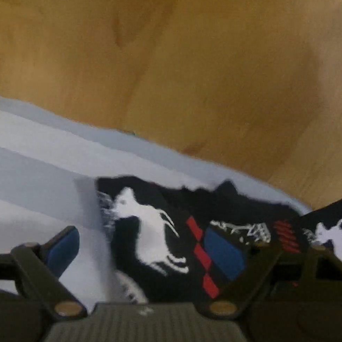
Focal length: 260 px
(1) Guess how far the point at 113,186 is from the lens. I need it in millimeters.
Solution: 226 millimeters
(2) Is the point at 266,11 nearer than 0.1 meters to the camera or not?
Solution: no
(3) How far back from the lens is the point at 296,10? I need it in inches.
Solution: 10 inches
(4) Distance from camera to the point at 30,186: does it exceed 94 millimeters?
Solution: yes
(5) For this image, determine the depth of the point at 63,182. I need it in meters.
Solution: 0.23 meters
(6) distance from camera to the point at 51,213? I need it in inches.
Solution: 8 inches
